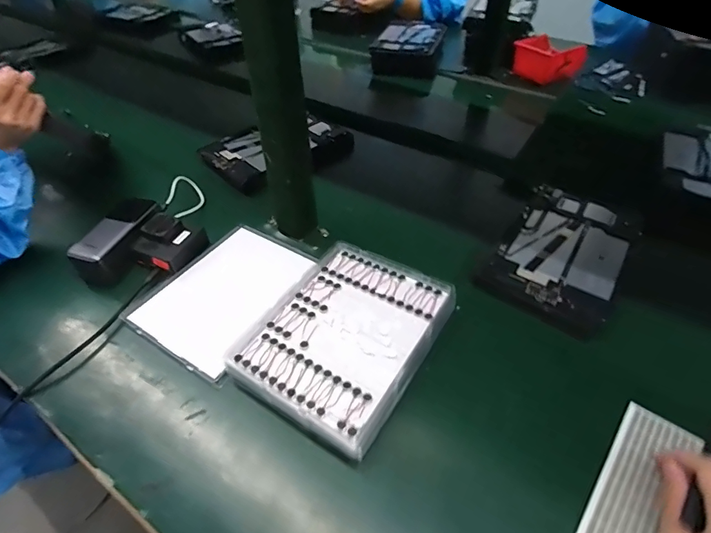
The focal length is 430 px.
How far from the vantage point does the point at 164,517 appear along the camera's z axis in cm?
37.5

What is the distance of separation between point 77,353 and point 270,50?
398 millimetres

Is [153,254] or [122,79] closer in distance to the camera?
[153,254]

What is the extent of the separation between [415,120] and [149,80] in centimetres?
83.6

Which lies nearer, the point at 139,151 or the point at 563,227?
the point at 563,227

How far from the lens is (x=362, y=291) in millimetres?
505

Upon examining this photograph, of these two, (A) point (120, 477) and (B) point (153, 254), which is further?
(B) point (153, 254)

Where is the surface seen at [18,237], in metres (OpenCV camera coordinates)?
(-0.442, -0.039, 0.562)

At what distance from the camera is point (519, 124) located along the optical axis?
41.52 inches

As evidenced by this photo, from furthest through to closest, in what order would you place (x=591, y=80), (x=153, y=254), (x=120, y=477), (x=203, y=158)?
(x=591, y=80), (x=203, y=158), (x=153, y=254), (x=120, y=477)

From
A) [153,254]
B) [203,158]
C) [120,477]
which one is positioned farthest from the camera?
[203,158]

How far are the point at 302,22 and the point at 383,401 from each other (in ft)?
4.725

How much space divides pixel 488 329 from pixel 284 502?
11.16 inches

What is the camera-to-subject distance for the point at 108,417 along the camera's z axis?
0.437 meters

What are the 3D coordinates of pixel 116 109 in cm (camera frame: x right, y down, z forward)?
(-71.9, -47.3, 128.9)

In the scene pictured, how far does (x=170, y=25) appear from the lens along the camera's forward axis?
4.723ft

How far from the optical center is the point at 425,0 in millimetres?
1289

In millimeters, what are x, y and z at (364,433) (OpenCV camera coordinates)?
(8, 154, 395)

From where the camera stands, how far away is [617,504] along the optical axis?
0.375 m

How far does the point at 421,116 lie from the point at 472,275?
2.601ft

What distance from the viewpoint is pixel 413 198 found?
1.050 m

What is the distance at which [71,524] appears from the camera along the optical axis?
104.5cm

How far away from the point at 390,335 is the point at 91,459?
0.312 m
